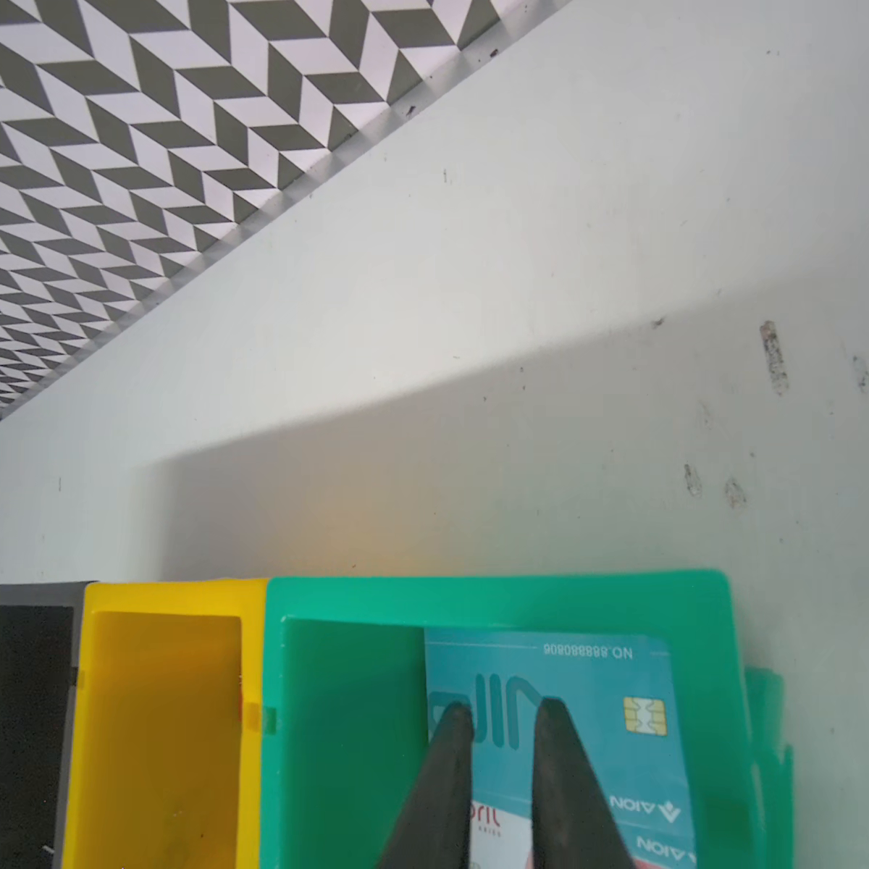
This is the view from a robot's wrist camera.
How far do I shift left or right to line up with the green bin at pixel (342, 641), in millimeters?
Around 38 mm to the left.

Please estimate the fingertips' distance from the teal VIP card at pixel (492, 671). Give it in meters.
I'd put it at 0.068 m.

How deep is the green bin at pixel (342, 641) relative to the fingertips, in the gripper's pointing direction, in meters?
The green bin at pixel (342, 641): 0.041 m.

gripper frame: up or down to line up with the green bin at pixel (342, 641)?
It's down in the gripper's frame.

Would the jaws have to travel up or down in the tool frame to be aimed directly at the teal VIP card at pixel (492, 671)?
You'd move down.

